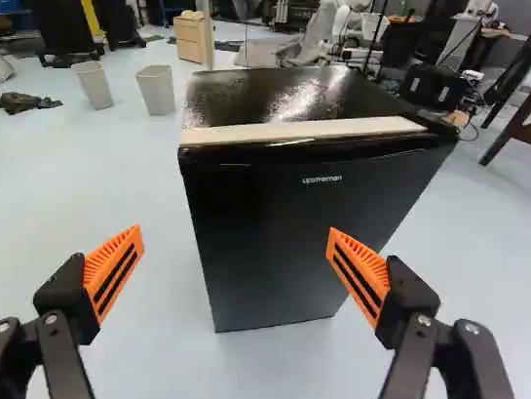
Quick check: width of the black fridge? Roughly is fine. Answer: Around 47 cm, I'd say.
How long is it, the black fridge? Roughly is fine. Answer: It's about 88 cm long.
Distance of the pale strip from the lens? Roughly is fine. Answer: Somewhere near 41 cm.
